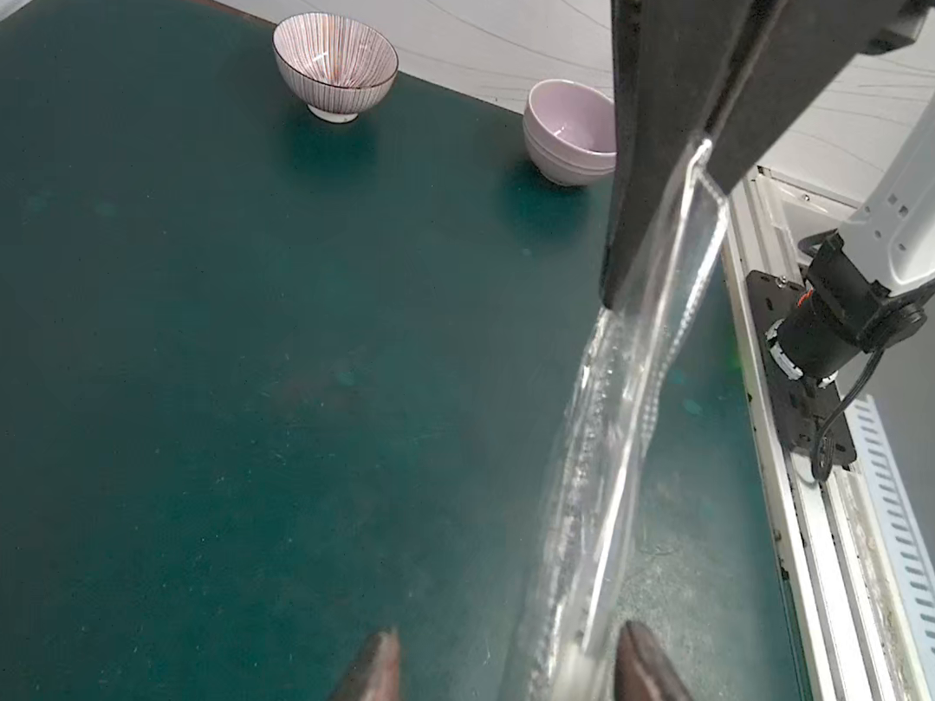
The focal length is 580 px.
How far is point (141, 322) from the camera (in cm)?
38.6
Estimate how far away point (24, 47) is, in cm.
49.6
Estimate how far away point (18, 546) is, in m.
0.296
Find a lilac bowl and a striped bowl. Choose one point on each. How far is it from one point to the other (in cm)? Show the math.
Lilac bowl: pixel (569, 113), depth ~ 63.2 cm
Striped bowl: pixel (338, 58), depth ~ 57.6 cm
Offset in the image plane ~ 23.6 cm
Depth offset = 63.2 - 57.6 = 5.6 cm
Distance = sqrt(offset in the image plane**2 + depth offset**2) = sqrt(23.6**2 + 5.6**2) = 24.3 cm
